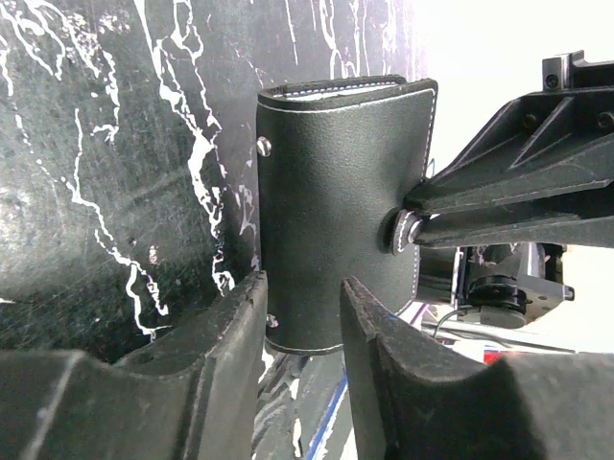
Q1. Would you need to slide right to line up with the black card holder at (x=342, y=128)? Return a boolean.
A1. true

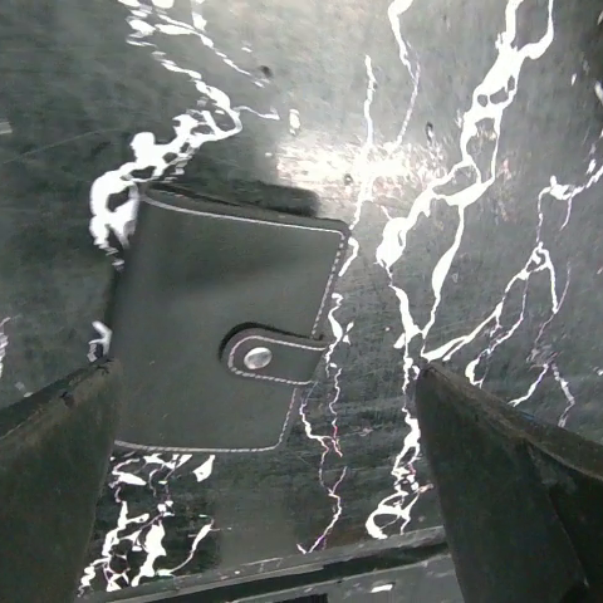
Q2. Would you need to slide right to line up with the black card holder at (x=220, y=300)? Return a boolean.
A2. false

